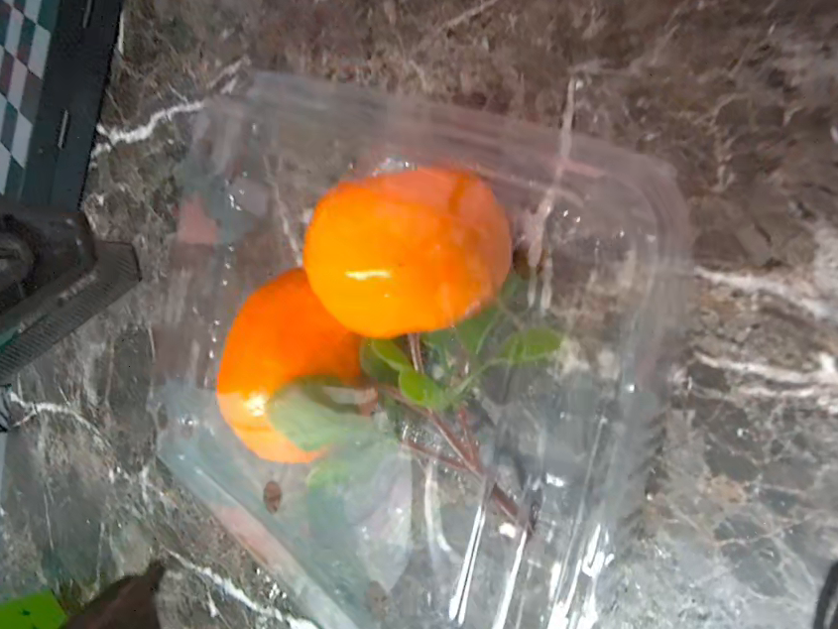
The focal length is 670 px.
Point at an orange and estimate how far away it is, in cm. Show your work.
Pixel: (408, 237)
Opposite edges: (394, 173), (421, 331)
Size in the image = √((421 - 394)² + (331 - 173)²) = 160 px
Actual size ≈ 4.3 cm
Depth = focal length × actual size / size in the image = 670 × 4.3 / 160 = 18.0 cm
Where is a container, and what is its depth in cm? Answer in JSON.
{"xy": [440, 560], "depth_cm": 23.9}
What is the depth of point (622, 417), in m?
0.199
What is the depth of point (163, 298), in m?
0.377
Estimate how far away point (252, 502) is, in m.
0.312
